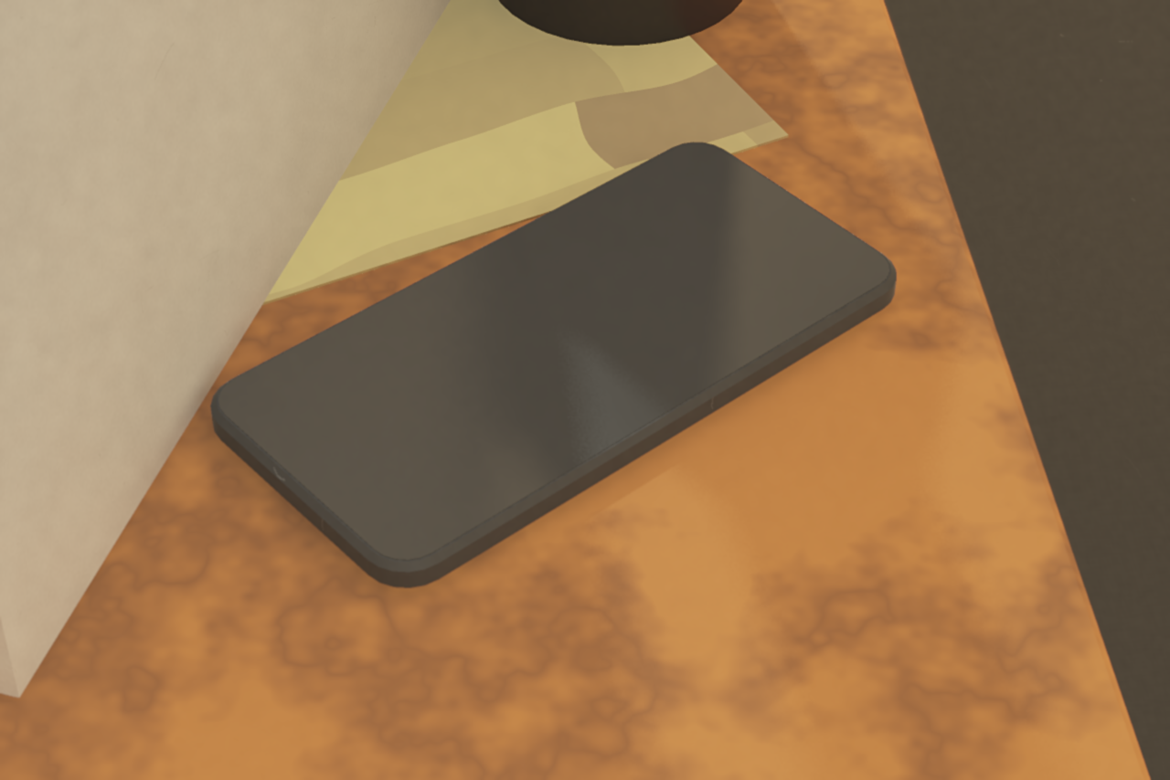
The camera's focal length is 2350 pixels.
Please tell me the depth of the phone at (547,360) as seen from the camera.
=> around 544 mm
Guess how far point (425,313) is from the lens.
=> around 556 mm
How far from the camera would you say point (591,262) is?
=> around 571 mm
